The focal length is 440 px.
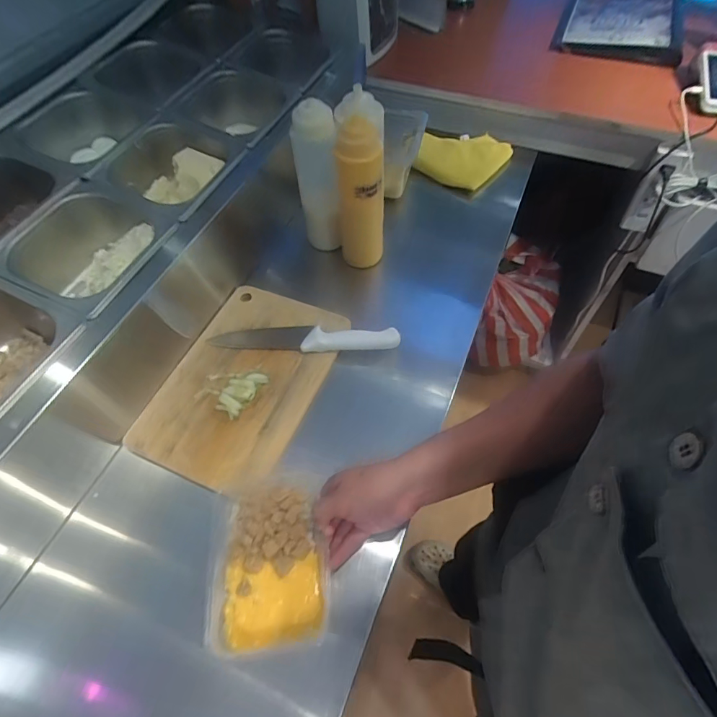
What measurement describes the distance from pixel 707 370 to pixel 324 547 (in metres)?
0.376

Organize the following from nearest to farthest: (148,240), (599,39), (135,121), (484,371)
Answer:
1. (148,240)
2. (135,121)
3. (599,39)
4. (484,371)

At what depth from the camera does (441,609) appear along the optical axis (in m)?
1.165

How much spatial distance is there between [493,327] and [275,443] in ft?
3.004

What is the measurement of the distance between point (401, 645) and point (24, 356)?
1098 mm

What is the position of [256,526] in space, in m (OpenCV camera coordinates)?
(-0.111, 0.183, 0.481)

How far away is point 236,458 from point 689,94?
101.7cm

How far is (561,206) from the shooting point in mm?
1187

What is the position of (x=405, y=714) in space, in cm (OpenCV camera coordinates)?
(11.4, 87.3, 108.0)

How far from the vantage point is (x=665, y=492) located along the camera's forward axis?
0.645ft

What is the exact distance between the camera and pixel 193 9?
92.0cm

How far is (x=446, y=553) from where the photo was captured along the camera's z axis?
4.030 feet

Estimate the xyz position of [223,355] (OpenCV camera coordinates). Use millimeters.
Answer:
(-193, -5, 631)

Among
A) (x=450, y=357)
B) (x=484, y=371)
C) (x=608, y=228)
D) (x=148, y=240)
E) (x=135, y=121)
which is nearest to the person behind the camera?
(x=148, y=240)

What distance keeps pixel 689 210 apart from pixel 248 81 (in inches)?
34.89

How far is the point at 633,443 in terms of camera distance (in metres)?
0.238

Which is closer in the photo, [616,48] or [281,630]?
[281,630]

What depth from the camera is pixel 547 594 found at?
0.942ft

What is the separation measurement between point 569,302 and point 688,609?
1.485 metres

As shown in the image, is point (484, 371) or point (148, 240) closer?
point (148, 240)

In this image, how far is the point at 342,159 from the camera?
1.940 ft

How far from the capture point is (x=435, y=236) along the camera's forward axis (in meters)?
1.308

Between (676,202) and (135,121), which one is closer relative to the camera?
(135,121)
